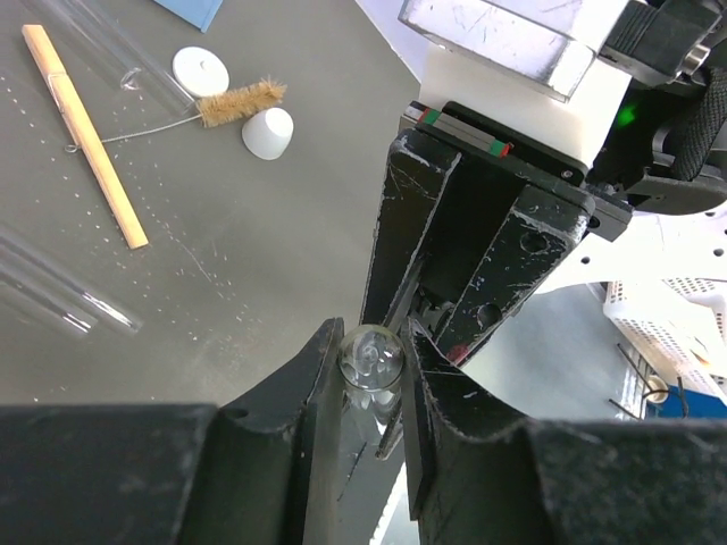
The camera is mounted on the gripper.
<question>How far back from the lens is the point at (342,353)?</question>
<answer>That's 10.9cm.</answer>
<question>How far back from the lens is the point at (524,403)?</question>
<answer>That's 60.5cm.</answer>
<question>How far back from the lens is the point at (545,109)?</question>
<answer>That's 12.6cm.</answer>
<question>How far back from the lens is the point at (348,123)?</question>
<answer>That's 52.0cm.</answer>
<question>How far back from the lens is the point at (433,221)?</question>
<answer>That's 14.9cm.</answer>
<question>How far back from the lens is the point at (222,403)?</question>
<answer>That's 36.9cm.</answer>
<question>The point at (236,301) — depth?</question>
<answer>It's about 39.5cm away.</answer>
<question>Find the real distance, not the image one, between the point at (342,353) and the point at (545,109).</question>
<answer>8.9cm or so.</answer>
